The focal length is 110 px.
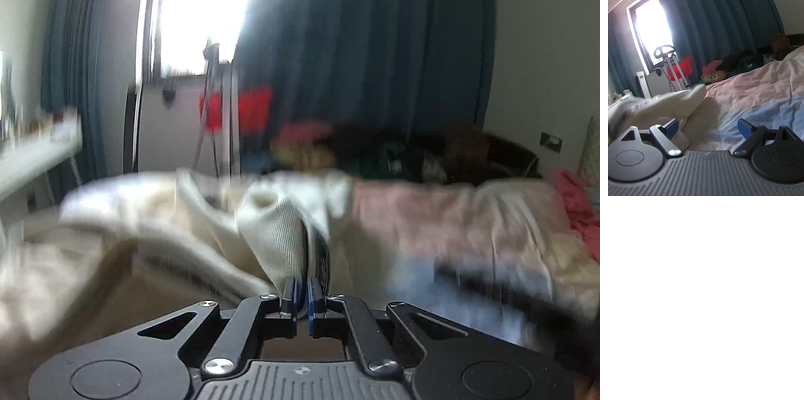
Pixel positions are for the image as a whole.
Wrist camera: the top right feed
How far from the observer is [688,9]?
48.01 inches

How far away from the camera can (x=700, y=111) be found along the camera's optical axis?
1.406ft

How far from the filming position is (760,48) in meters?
1.323

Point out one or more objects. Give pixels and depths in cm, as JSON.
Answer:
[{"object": "garment steamer stand", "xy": [679, 69], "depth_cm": 123.4}]

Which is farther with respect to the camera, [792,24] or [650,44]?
[650,44]

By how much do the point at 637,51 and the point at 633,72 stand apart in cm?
41.8

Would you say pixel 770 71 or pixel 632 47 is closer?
pixel 770 71

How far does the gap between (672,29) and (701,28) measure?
0.430m

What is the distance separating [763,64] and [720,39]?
705 millimetres

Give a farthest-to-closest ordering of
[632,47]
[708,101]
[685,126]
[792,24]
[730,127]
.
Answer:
[632,47] → [792,24] → [708,101] → [685,126] → [730,127]

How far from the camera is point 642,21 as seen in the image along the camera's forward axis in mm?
1449

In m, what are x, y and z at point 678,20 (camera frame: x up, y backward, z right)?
(1.118, -1.305, -0.402)

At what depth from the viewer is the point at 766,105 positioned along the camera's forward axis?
12.48 inches

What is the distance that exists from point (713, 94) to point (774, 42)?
1.225 meters

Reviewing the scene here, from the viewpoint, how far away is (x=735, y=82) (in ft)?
1.612

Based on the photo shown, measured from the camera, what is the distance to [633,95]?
1866mm

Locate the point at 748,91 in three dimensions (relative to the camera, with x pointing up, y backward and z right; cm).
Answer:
(2.3, -41.0, 16.5)

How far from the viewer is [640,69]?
177.4 centimetres
